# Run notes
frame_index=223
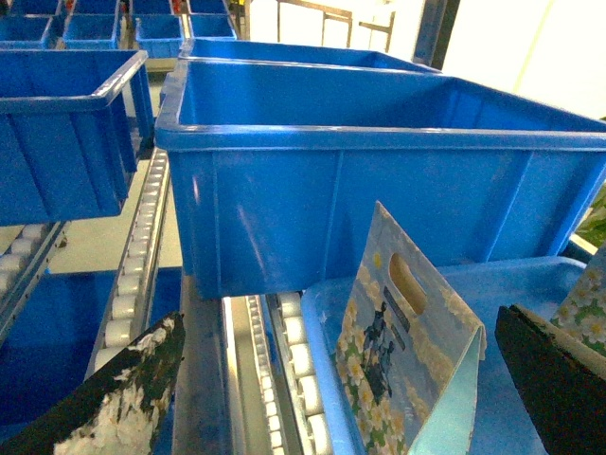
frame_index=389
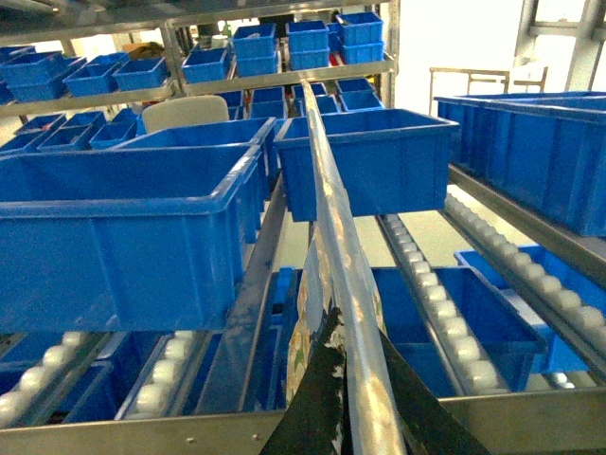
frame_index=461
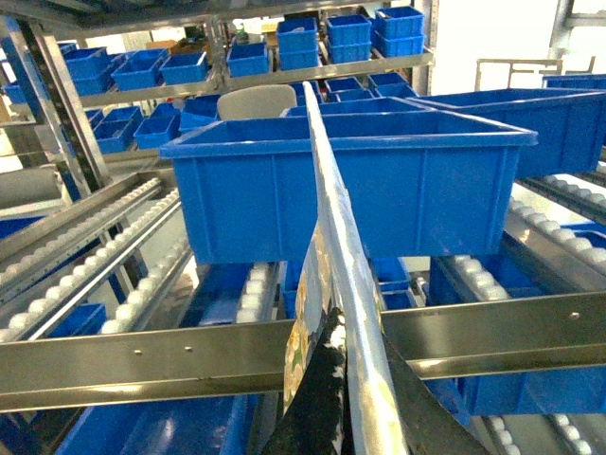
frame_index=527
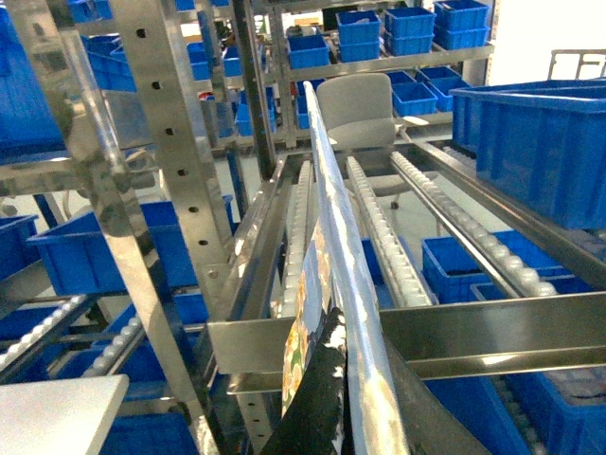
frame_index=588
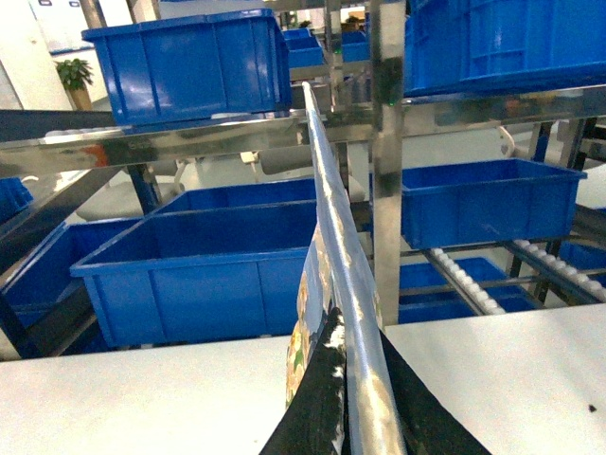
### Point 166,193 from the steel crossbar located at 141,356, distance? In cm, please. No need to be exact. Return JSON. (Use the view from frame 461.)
{"answer_cm": 94}

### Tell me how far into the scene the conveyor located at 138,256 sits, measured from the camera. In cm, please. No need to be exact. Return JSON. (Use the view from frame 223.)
{"answer_cm": 49}

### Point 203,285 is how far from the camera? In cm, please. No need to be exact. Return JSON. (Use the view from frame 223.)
{"answer_cm": 36}

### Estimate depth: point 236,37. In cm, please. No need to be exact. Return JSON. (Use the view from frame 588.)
{"answer_cm": 67}

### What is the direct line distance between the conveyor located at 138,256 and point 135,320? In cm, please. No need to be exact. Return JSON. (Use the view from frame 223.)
{"answer_cm": 12}

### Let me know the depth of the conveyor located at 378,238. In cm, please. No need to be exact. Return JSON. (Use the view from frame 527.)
{"answer_cm": 66}

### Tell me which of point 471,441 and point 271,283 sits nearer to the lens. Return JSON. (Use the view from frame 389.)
{"answer": "point 471,441"}

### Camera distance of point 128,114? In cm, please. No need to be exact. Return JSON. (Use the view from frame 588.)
{"answer_cm": 73}

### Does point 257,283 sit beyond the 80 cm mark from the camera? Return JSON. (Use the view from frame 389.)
{"answer": false}

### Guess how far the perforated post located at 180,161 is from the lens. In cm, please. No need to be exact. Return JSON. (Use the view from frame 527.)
{"answer_cm": 46}

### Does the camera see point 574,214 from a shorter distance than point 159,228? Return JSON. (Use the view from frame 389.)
{"answer": false}

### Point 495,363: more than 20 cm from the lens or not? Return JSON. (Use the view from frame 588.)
{"answer": true}

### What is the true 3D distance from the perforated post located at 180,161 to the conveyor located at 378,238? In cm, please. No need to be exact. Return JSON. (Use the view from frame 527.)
{"answer_cm": 36}

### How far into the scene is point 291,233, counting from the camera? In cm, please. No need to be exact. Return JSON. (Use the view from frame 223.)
{"answer_cm": 35}

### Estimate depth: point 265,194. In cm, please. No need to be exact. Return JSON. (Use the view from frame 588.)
{"answer_cm": 125}

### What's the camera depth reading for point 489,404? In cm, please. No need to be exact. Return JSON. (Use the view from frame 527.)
{"answer_cm": 78}

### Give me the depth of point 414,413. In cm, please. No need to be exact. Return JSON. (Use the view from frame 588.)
{"answer_cm": 6}

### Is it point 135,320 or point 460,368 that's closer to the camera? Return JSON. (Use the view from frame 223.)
{"answer": "point 460,368"}

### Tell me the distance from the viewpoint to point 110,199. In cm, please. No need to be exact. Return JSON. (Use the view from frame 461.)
{"answer_cm": 113}

